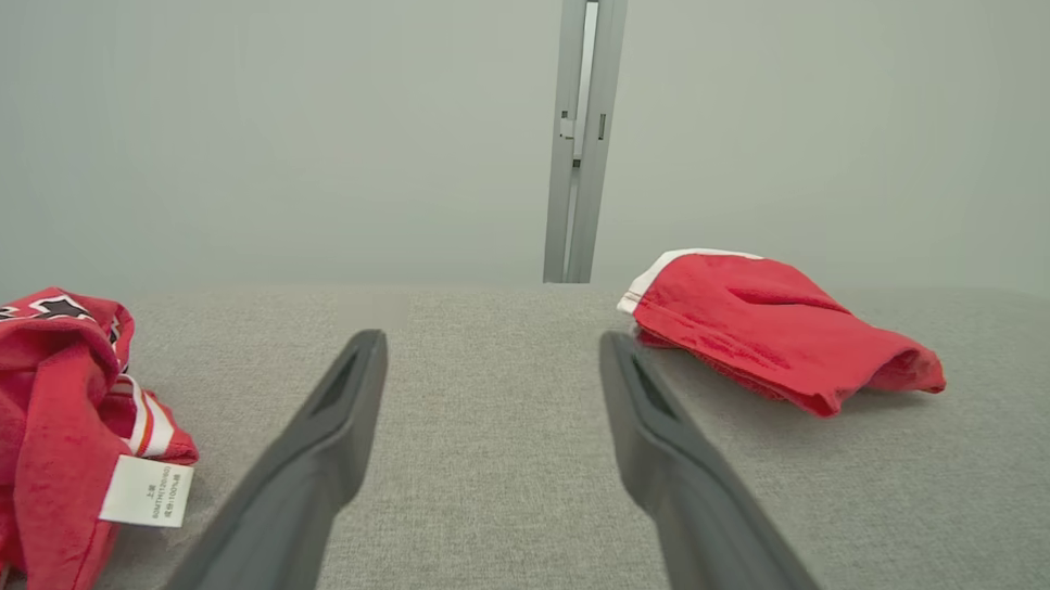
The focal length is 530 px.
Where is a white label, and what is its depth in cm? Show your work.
Position in the image: (146, 498)
Endpoints: (141, 524), (152, 461)
Span in the image = sqrt((152 - 141)**2 + (524 - 461)**2) = 64 px
Real span ~ 2.6 cm
Depth = focal length * real span / span in the image = 530 * 2.6 / 64 = 21.5 cm
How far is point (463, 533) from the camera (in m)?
0.255
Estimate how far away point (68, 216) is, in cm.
77.9
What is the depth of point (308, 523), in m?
0.070
